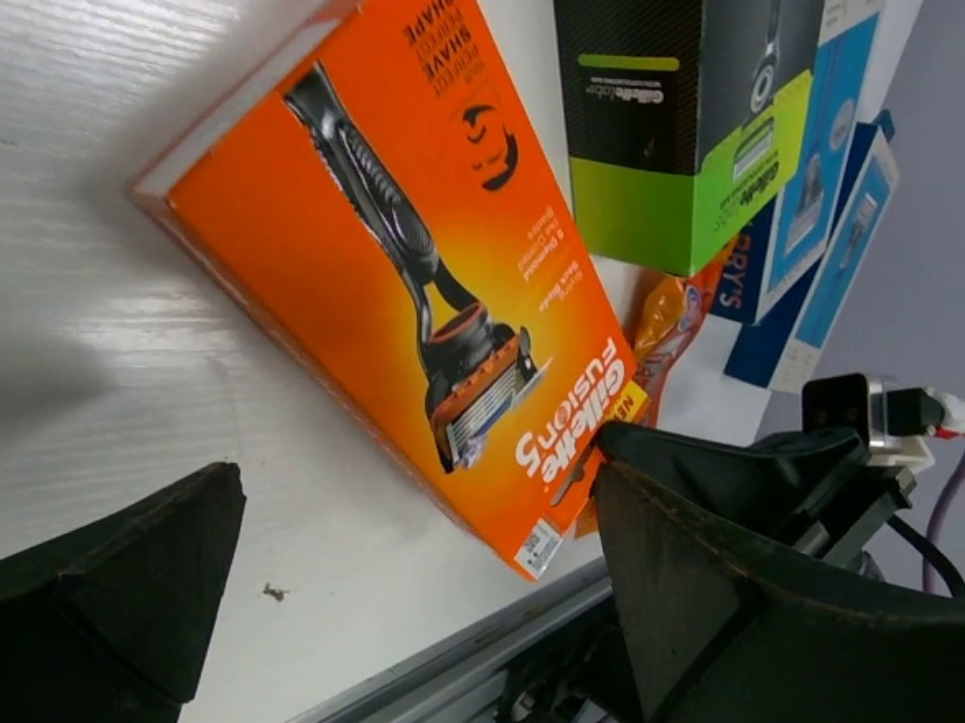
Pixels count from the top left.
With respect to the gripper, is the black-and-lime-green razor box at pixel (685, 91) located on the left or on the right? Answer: right
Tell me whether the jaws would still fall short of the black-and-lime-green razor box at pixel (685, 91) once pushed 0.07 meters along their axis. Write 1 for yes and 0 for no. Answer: 1
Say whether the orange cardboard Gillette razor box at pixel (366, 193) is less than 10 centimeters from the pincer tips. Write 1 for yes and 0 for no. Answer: 1
